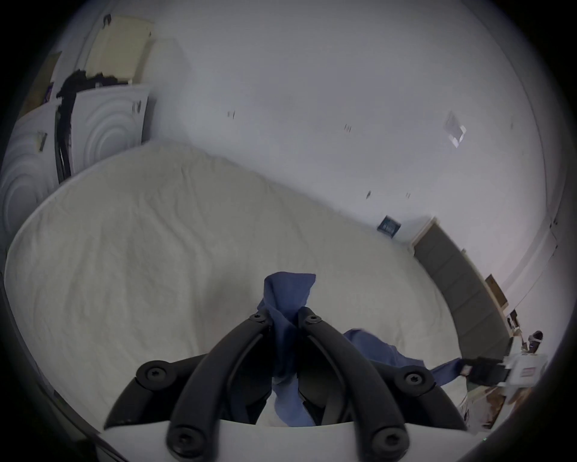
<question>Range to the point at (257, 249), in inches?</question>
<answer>19 inches</answer>
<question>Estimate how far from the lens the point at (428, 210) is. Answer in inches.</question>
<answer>41 inches</answer>
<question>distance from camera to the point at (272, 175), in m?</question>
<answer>1.00 meters</answer>
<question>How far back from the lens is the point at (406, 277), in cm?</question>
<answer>75 centimeters</answer>
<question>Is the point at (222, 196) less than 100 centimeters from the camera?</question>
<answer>Yes</answer>
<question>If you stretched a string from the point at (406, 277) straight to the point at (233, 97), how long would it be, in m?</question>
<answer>1.37 meters</answer>
